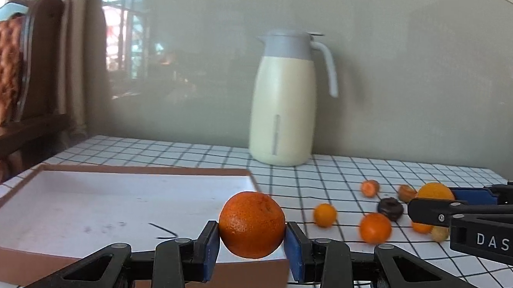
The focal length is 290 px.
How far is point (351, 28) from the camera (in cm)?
61.4
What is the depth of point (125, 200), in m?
0.382
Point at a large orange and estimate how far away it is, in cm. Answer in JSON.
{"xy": [251, 220], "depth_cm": 13.5}
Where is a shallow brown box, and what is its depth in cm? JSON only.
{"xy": [61, 213], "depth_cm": 32.4}
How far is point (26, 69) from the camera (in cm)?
51.7
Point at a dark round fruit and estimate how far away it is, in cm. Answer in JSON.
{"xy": [390, 206], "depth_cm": 38.2}
